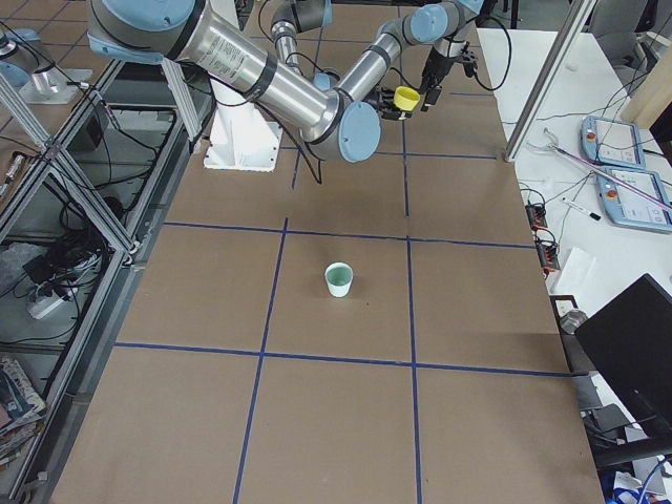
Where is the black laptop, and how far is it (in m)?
(628, 341), 0.828 m
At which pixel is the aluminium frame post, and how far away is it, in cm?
(568, 38), 105.5 cm
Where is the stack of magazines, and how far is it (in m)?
(21, 407), 1.518 m
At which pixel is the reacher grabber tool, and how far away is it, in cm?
(602, 171), 151.8 cm
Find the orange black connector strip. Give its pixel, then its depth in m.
(547, 252), 1.281 m
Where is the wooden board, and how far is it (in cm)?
(652, 97), 159.9 cm
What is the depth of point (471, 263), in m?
1.187
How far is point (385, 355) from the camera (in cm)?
102.2
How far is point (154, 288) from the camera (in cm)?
112.9
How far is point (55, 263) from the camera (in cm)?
198.9
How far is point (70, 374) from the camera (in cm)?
172.9
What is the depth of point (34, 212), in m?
2.218
